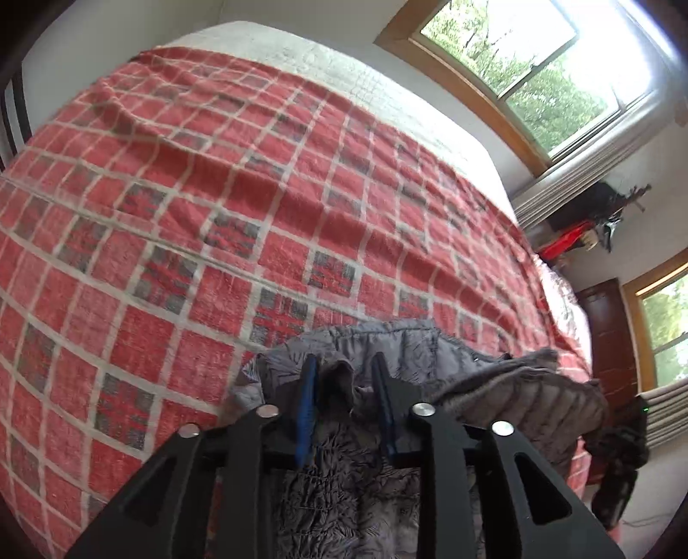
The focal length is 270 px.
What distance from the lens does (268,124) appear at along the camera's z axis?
0.875 feet

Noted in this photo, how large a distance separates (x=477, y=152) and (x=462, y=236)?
535mm

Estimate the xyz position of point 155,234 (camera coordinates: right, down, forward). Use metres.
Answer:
(-0.147, -0.045, 0.166)

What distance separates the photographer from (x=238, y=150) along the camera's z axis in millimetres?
230

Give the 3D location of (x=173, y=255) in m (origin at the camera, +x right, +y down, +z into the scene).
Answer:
(-0.128, -0.028, 0.169)

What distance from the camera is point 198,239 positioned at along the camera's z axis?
18.3 centimetres

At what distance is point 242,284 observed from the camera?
189mm

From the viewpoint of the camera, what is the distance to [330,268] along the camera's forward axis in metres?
0.232

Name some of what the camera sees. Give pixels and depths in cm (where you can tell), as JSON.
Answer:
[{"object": "red blanket", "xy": [257, 206], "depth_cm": 21.8}, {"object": "white quilted mattress", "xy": [344, 69], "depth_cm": 47.0}, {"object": "red-checked bed", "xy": [214, 206], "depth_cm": 19.9}, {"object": "outer shell", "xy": [529, 400]}]

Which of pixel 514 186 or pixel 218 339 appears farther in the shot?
pixel 514 186

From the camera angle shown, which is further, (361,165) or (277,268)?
(361,165)

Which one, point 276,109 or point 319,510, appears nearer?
point 319,510

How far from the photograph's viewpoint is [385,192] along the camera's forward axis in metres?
0.317

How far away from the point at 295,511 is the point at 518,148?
2.009 metres

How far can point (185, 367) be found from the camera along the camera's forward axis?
149 millimetres

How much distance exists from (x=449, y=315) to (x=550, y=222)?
7.052 feet

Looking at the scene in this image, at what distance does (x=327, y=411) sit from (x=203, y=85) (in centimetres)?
41.8

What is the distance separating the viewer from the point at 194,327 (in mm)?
161
